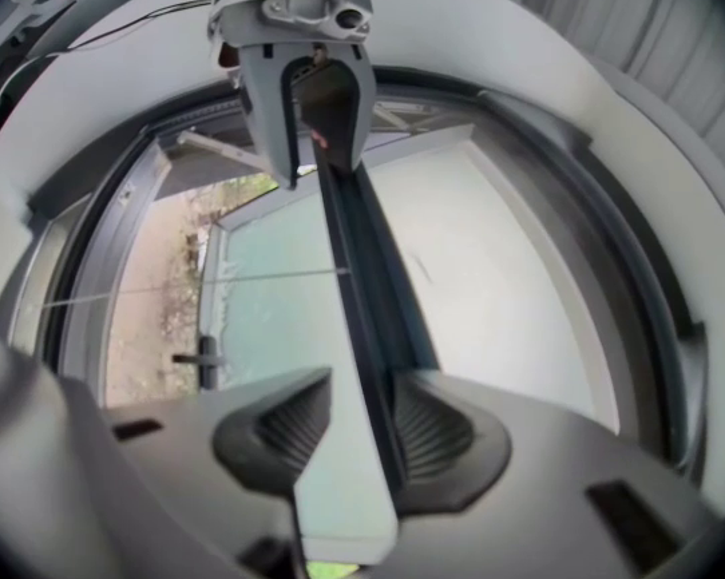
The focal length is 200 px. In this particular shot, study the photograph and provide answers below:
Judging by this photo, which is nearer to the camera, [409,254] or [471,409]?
[471,409]

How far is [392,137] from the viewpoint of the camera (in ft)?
1.39

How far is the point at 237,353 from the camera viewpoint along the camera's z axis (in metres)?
0.39

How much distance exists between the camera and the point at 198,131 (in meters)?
0.28

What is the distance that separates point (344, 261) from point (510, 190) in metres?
0.45

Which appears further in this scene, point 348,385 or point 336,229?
point 348,385

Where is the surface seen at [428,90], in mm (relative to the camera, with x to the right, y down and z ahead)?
(151, -433, 310)

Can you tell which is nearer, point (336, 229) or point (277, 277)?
point (336, 229)

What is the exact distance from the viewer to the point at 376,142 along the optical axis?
0.44 m

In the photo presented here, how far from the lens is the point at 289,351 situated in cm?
36.7

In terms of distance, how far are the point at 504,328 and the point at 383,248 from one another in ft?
0.95

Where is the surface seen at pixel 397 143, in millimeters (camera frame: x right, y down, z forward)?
(88, -351, 413)

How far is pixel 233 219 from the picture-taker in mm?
506

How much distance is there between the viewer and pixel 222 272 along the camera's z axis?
1.566 feet

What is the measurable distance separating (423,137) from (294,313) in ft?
1.67

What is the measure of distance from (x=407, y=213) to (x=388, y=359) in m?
0.36

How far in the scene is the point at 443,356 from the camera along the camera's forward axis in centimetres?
30.5
